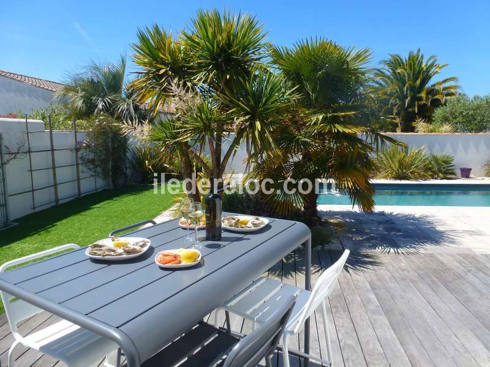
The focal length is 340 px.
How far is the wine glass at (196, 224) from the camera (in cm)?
194.1
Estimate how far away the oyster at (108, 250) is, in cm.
174.8
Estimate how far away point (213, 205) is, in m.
2.055
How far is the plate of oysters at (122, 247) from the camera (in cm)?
178.3
